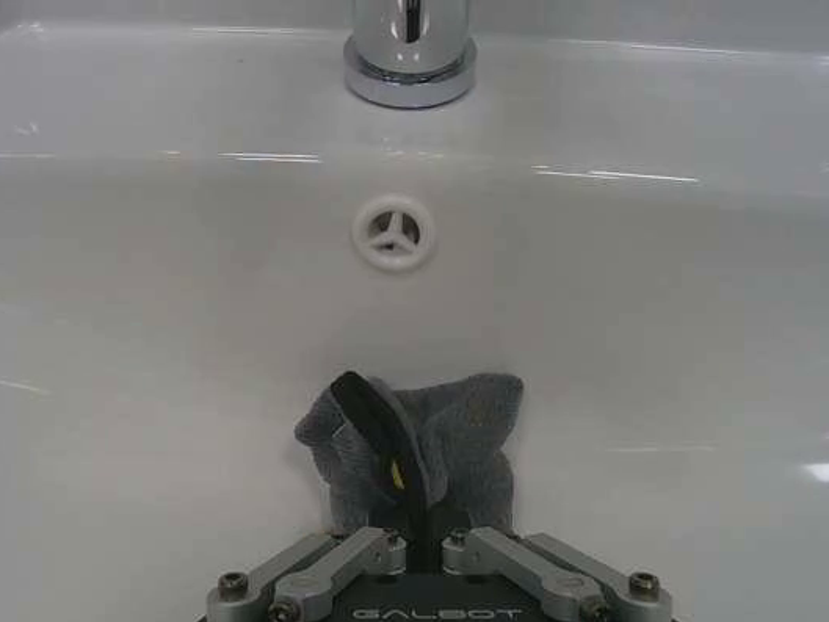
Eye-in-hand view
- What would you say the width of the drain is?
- 2.9 centimeters
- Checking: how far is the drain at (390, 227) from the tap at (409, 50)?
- 6.5 centimeters
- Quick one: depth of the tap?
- 21.8 centimeters
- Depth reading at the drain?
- 21.5 centimeters
